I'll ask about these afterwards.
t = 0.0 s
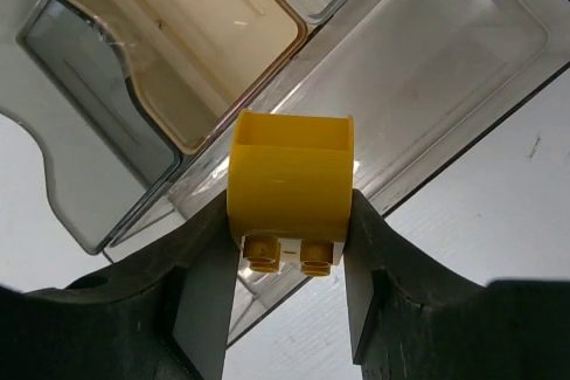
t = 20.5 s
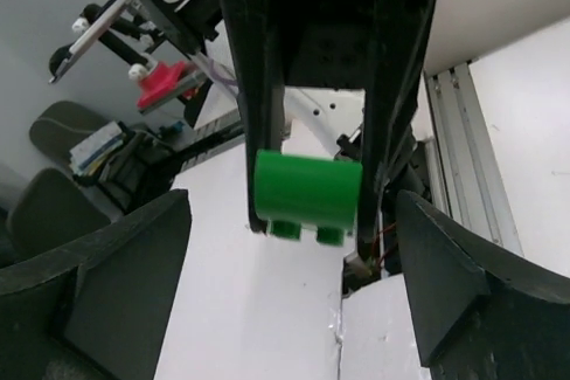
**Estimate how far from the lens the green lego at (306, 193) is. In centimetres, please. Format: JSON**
{"result_cm": 14.2}

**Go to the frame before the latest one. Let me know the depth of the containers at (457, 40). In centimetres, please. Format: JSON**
{"result_cm": 23.1}

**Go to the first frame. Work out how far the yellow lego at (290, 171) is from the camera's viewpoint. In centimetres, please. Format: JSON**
{"result_cm": 12.2}

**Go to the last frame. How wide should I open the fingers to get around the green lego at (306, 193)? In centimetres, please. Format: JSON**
{"result_cm": 3.2}

